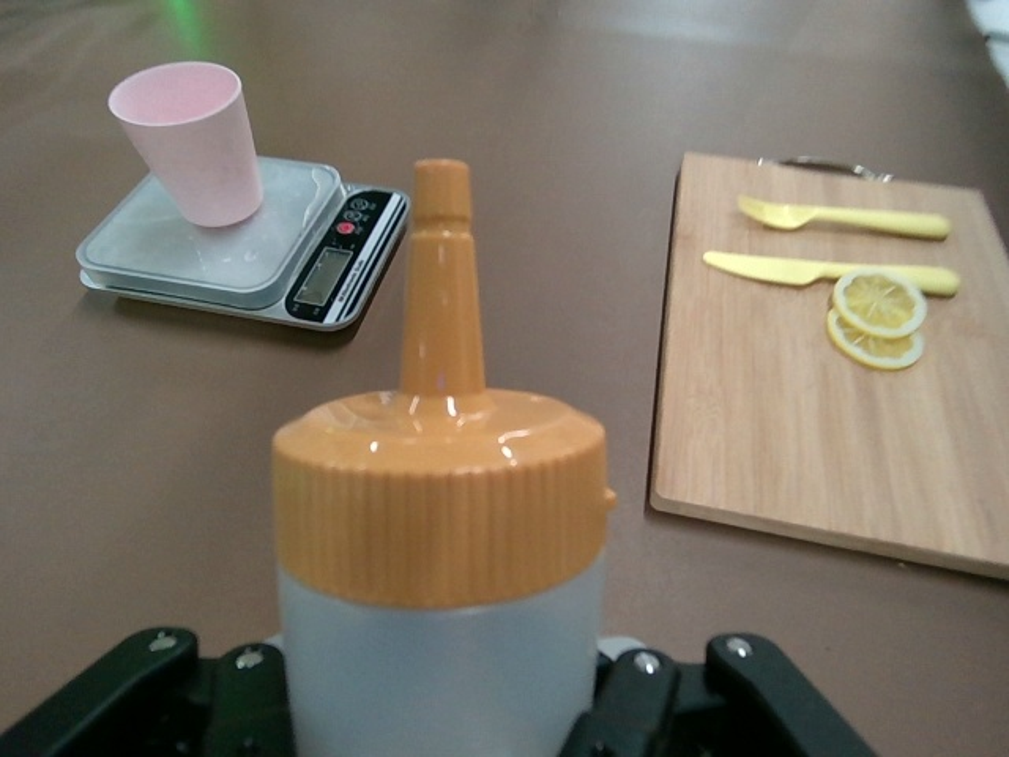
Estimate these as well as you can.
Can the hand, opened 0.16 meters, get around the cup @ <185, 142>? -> Yes
